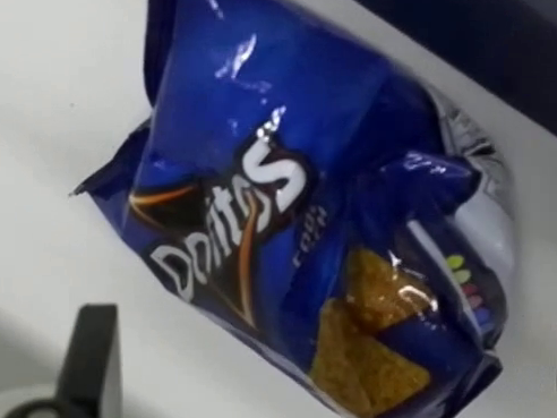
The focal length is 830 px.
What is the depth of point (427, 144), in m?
0.20
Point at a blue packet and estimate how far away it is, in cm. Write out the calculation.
Pixel: (300, 187)
Edge pixels: (213, 317), (394, 66)
Apparent size = sqrt((394 - 213)**2 + (317 - 66)**2) = 309 px
Real size ~ 8.4 cm
Distance = focal length * real size / apparent size = 830 * 8.4 / 309 = 22.6 cm
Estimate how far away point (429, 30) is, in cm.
21.4
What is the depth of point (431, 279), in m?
0.21
